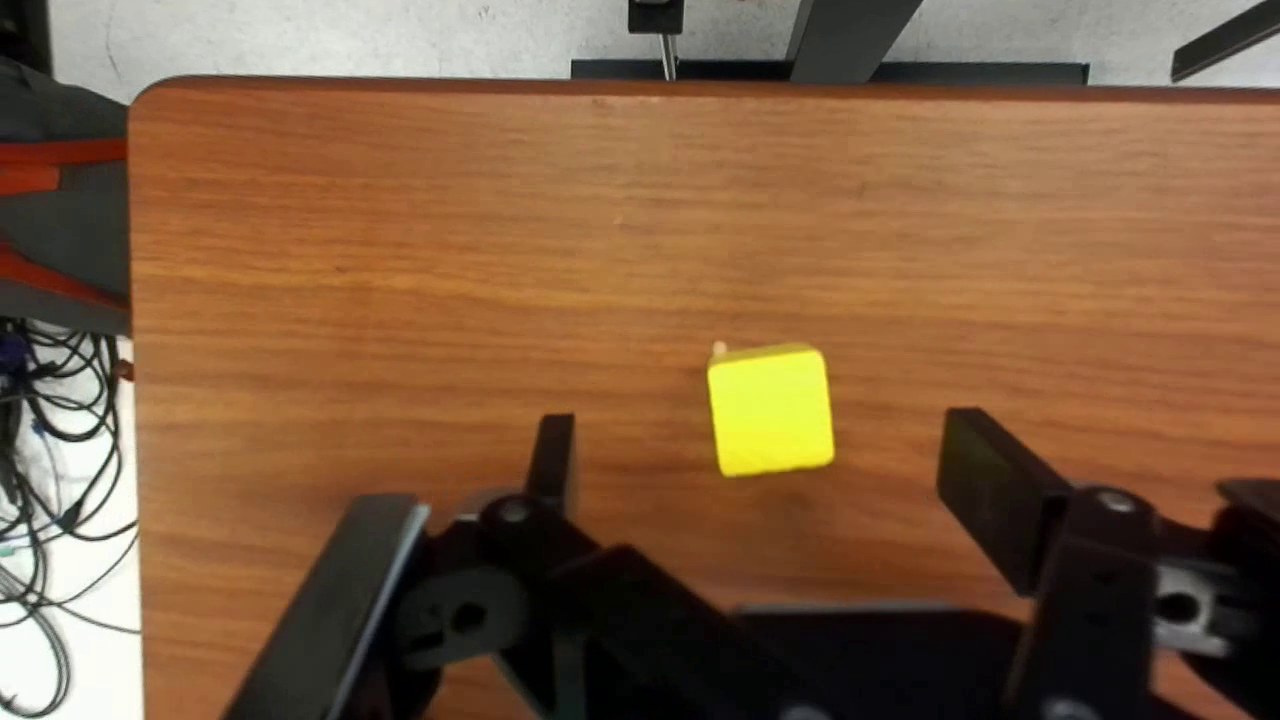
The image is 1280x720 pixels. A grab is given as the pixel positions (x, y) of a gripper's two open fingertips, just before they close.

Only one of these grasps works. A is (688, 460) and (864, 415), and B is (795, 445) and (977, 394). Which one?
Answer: A

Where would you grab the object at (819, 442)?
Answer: [[676, 412], [861, 398]]

